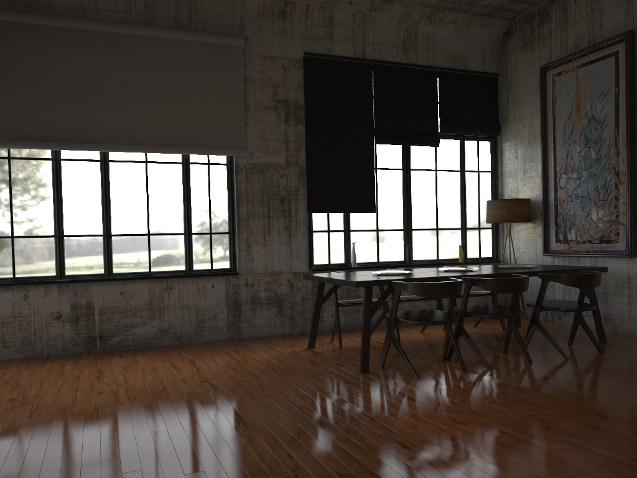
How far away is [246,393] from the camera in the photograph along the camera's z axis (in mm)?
5273

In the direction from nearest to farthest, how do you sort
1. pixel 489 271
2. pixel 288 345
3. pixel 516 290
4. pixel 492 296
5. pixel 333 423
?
pixel 333 423 < pixel 516 290 < pixel 489 271 < pixel 288 345 < pixel 492 296

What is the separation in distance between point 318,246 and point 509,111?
4.31m

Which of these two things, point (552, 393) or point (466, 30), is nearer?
point (552, 393)

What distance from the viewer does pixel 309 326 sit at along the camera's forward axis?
8757 mm

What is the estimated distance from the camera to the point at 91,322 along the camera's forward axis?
7.55m

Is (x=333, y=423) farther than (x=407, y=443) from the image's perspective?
Yes

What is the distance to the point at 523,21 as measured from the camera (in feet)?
31.2

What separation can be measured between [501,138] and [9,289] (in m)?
8.35

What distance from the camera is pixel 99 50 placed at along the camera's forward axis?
7484 millimetres

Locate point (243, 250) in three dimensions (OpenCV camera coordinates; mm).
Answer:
(-1133, -95, 8337)

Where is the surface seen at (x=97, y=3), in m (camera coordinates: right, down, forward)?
(-3.01, -3.45, 7.52)

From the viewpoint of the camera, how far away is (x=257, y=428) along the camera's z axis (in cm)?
427

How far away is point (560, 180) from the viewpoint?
8.78 metres

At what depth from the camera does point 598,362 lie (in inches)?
243

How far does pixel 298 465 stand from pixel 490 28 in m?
8.87

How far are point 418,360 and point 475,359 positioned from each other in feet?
2.17

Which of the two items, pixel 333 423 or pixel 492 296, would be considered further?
pixel 492 296

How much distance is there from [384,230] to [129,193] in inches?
162

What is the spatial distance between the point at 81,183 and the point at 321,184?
354 cm

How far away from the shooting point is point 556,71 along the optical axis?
8.79m

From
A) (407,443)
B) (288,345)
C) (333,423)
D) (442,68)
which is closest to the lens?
(407,443)

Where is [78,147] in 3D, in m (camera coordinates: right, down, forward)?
(-3.19, -1.45, 7.32)
